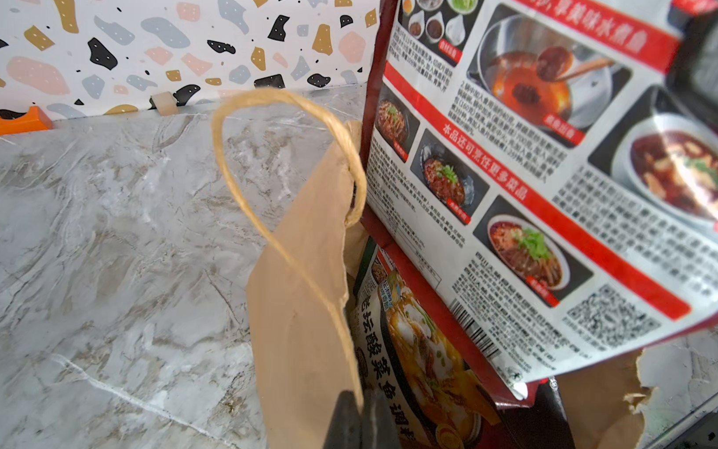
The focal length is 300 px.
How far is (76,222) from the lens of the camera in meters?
0.41

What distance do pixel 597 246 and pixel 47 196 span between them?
607 millimetres

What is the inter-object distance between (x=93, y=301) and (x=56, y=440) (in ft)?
0.45

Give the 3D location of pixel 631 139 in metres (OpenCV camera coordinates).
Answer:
(0.074, -0.021, 0.079)

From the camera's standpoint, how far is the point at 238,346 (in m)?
0.37

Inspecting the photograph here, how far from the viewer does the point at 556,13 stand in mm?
86

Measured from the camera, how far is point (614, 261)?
0.295 ft

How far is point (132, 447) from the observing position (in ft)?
1.01

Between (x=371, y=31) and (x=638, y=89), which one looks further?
(x=371, y=31)

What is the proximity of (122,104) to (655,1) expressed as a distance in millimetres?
668

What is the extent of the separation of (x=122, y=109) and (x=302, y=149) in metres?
0.31

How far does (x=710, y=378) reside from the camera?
1.475 ft

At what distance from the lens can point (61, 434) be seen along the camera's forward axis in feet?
1.00

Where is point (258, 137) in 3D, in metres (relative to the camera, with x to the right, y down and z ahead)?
(-0.176, -0.140, 0.528)

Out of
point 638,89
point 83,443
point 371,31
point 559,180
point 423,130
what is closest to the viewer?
point 638,89

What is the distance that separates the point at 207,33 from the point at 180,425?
0.52 metres

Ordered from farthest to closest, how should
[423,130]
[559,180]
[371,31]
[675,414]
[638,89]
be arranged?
1. [371,31]
2. [675,414]
3. [423,130]
4. [559,180]
5. [638,89]

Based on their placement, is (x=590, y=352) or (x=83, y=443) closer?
(x=590, y=352)

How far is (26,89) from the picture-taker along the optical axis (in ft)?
1.49

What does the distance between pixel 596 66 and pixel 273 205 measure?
43.6 cm

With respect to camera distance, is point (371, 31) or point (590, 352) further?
point (371, 31)

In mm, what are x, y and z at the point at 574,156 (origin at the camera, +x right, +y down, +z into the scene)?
(67, -19, 91)

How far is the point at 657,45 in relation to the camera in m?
0.07
